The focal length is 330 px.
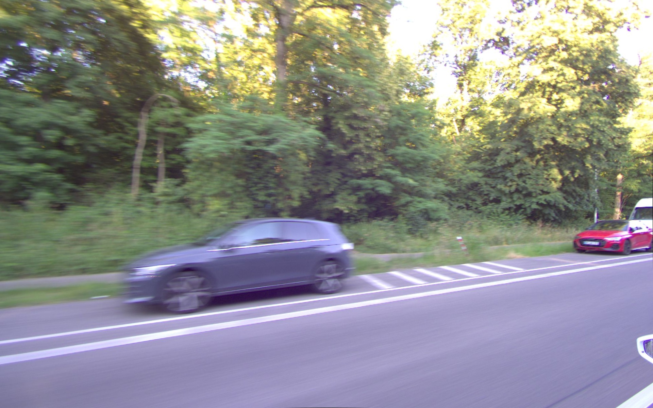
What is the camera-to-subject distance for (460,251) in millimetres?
11830

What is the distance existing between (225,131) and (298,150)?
12.1 feet

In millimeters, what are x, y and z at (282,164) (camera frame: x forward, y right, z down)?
(14812, -2065, -1772)

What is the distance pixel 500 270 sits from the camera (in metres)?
8.50

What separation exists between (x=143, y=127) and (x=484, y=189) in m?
22.1

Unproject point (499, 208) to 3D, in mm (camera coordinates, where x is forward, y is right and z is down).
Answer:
(24129, 12282, 164)

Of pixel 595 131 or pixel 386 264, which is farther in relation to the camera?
pixel 595 131

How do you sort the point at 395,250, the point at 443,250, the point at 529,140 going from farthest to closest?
the point at 529,140 → the point at 395,250 → the point at 443,250

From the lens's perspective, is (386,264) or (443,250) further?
(443,250)

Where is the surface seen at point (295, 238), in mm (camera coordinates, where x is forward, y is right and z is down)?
(6274, -634, 575)

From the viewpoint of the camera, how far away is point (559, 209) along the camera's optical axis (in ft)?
86.2

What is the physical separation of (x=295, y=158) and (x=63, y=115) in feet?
28.9

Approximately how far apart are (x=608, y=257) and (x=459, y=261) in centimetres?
523

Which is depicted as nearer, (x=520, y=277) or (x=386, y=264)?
(x=520, y=277)

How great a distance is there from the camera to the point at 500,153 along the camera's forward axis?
905 inches

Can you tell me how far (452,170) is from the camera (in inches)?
994

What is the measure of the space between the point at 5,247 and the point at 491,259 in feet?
45.6

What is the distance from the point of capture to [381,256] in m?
10.7

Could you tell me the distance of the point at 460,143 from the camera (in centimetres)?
2439

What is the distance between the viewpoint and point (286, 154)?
14714 millimetres

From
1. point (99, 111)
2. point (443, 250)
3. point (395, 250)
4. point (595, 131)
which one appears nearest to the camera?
point (443, 250)

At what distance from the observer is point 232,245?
5637 millimetres

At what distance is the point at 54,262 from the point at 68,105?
23.3 feet
